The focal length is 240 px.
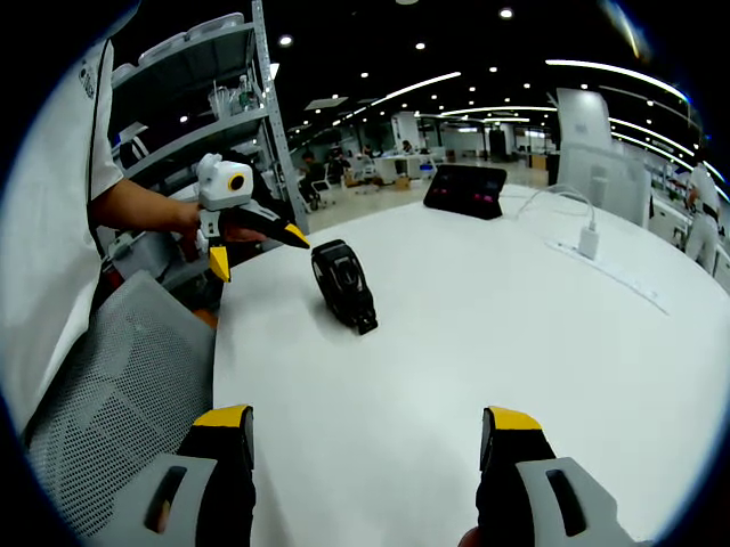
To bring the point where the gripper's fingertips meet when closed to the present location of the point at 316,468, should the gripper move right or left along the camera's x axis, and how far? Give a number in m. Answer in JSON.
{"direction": "left", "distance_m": 0.043}

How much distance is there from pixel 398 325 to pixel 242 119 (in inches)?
38.90

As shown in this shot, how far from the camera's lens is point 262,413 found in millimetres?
191

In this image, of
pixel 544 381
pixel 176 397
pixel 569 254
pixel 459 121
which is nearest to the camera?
pixel 544 381

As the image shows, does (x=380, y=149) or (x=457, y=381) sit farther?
(x=380, y=149)

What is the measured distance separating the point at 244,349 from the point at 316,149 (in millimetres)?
5958

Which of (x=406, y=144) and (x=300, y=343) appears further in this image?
(x=406, y=144)

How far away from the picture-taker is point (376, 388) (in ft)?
0.66

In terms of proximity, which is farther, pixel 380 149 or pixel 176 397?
pixel 380 149

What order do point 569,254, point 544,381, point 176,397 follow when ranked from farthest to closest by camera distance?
point 569,254
point 176,397
point 544,381

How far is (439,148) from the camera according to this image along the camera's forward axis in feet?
15.31

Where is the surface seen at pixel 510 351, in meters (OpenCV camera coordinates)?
(0.140, 0.060, 0.203)

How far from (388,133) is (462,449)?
20.950ft

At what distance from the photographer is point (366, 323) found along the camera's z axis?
26.5cm

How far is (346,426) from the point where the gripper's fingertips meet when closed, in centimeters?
7.2

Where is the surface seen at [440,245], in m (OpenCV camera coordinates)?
(0.132, -0.082, 0.420)

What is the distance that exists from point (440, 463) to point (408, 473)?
0.078 feet

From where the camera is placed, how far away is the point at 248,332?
0.30m

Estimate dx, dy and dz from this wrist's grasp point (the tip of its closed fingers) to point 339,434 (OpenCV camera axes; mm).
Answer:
(-27, 53, 42)

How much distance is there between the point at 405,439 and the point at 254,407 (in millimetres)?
144

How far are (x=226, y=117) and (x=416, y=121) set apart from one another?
18.471ft

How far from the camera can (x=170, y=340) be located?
0.23 metres

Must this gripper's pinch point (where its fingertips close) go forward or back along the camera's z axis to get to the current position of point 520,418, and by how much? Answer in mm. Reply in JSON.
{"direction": "back", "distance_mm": 46}

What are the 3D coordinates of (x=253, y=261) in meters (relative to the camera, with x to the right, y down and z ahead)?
(-0.275, -0.070, 0.534)

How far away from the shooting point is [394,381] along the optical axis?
20.6cm

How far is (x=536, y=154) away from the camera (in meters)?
3.62

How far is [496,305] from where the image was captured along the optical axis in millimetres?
262
